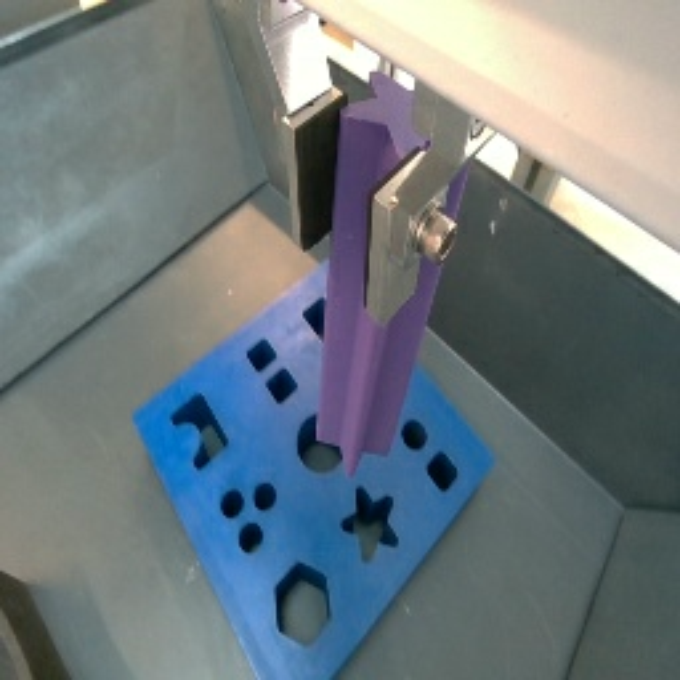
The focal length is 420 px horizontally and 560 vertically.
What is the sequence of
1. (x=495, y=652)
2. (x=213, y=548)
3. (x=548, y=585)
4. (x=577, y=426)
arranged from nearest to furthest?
(x=213, y=548)
(x=495, y=652)
(x=548, y=585)
(x=577, y=426)

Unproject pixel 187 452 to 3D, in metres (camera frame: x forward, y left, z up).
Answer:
(0.351, 0.123, -0.072)

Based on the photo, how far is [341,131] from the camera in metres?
0.139

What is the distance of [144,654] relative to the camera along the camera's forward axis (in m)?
0.329

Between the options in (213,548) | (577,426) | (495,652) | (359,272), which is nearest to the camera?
(359,272)

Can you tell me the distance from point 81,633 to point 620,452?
483mm

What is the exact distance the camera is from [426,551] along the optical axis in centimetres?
32.4

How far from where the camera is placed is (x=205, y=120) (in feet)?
1.741

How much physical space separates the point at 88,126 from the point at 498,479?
1.713ft

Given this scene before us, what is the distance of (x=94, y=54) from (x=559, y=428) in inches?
23.14

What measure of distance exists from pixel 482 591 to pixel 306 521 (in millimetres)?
164

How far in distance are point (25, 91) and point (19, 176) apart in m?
0.068

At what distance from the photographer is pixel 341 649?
0.960ft

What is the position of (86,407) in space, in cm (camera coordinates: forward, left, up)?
(41.9, 25.1, -5.2)

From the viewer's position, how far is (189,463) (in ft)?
1.140

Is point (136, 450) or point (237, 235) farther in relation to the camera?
point (237, 235)

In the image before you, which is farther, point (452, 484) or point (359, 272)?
point (452, 484)

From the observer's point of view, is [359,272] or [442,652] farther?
[442,652]

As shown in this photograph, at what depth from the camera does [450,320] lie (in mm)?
457

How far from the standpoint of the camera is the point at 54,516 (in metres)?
0.372

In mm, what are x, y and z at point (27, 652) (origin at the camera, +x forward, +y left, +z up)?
(286, 212, -163)

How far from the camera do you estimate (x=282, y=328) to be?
0.411 m

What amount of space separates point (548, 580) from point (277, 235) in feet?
1.335
